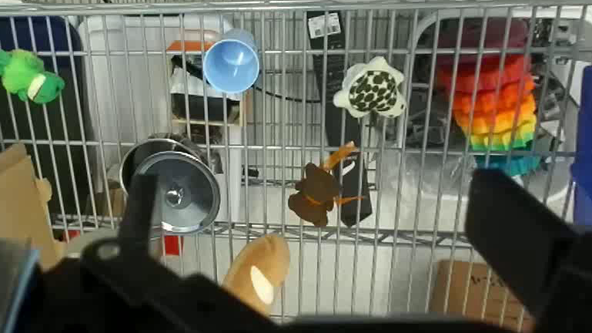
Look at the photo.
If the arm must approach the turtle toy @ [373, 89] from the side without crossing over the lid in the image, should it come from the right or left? right
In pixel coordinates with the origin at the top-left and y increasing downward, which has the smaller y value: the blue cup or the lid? the blue cup
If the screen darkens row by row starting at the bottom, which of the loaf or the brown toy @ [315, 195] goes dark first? the loaf
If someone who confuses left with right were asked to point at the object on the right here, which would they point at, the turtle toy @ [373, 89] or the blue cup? the blue cup
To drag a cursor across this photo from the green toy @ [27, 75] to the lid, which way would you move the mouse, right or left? right
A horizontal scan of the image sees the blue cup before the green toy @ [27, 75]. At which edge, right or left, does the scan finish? left
